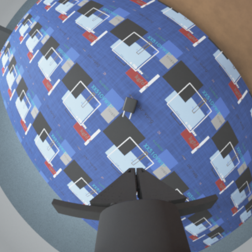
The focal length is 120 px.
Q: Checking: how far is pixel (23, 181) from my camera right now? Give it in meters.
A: 1.620 meters
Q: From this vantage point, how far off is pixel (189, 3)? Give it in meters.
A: 0.286 meters
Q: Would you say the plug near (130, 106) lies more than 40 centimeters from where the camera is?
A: no
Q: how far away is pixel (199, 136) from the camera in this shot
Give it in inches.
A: 12.1 inches
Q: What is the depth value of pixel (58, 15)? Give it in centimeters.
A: 33.6 centimeters
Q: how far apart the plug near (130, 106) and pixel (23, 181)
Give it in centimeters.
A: 263.7 centimeters
